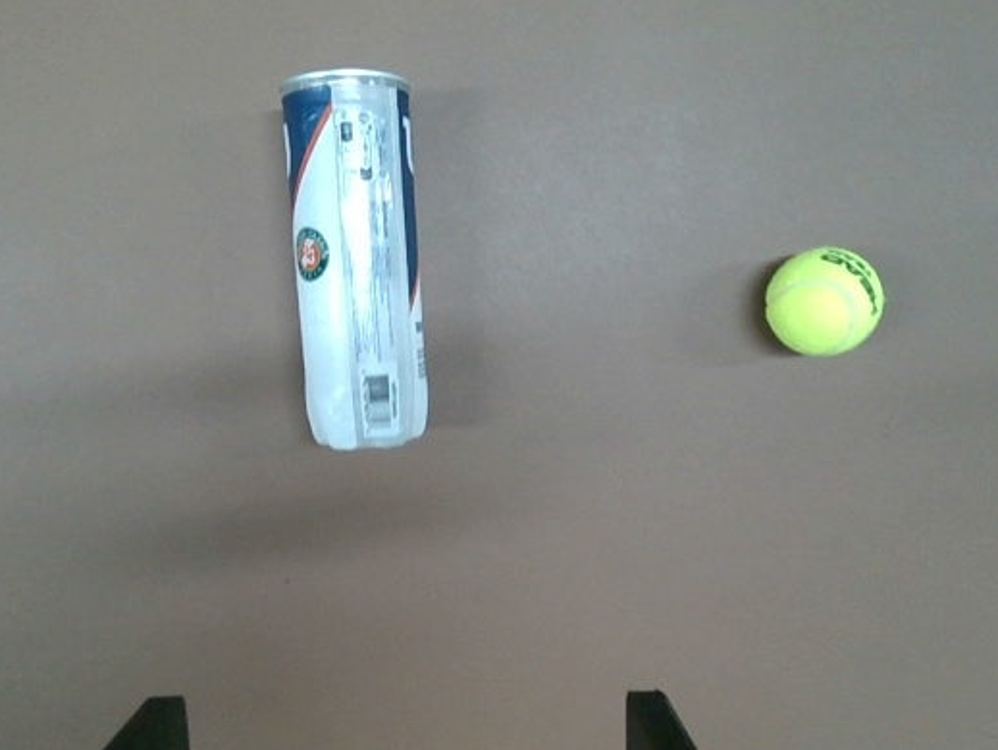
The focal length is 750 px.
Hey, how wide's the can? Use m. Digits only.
0.071
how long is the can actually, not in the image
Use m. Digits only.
0.208
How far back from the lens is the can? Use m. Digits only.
0.404
